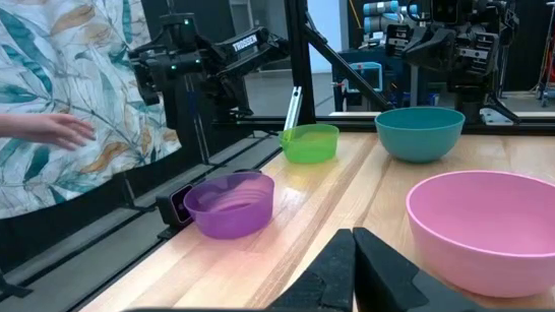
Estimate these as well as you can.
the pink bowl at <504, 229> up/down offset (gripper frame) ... Down by 107mm
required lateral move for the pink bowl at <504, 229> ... Right
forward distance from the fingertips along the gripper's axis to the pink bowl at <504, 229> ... 207mm
